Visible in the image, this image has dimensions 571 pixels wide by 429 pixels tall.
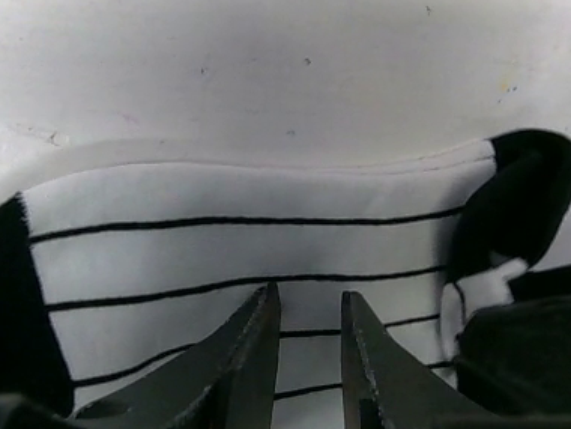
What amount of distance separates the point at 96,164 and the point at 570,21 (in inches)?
5.33

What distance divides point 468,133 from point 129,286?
0.10 m

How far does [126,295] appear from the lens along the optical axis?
0.14 meters

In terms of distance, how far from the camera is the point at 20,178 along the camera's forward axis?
0.420ft

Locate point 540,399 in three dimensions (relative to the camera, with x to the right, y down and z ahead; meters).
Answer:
(0.058, 0.042, 0.128)

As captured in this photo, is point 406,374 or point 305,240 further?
point 305,240

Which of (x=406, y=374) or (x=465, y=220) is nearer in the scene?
(x=406, y=374)

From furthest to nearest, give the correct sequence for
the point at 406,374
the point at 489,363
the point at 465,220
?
the point at 465,220 > the point at 489,363 > the point at 406,374

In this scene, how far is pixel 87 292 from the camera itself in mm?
133

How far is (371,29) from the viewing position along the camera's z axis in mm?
145

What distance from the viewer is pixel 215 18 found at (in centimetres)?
13.2

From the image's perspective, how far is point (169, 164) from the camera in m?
0.14

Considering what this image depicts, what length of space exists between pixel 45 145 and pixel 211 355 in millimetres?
60

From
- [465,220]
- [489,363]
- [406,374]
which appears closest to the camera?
[406,374]

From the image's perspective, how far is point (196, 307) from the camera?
0.476 feet

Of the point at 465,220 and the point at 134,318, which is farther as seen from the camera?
the point at 465,220

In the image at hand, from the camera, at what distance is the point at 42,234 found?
0.419 feet

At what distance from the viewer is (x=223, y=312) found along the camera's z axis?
0.12m

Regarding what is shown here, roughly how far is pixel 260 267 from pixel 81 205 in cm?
4.5

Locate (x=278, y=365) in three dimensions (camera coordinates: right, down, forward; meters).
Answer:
(-0.002, 0.041, 0.160)

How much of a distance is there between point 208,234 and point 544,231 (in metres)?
0.10

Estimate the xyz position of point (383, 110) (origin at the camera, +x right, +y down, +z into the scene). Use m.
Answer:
(0.026, -0.027, 0.153)

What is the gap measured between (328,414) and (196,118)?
0.315 feet
